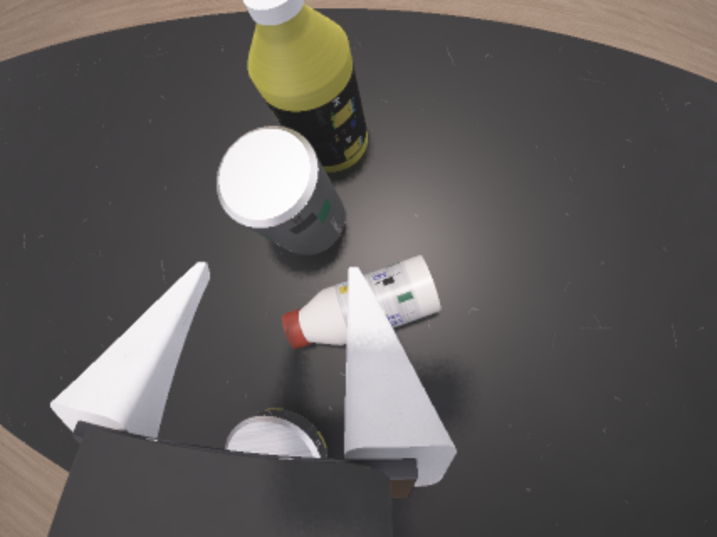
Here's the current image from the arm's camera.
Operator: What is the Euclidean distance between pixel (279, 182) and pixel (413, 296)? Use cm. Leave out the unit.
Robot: 13
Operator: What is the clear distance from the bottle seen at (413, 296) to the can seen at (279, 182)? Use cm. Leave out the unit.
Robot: 3
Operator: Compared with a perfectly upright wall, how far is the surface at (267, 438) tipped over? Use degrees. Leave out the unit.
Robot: 90
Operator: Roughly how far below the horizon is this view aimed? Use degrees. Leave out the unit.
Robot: 81
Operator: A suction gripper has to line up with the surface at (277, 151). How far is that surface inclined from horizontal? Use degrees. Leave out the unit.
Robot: 0
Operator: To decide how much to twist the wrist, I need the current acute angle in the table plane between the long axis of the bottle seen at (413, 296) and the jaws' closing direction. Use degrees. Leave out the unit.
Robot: 20
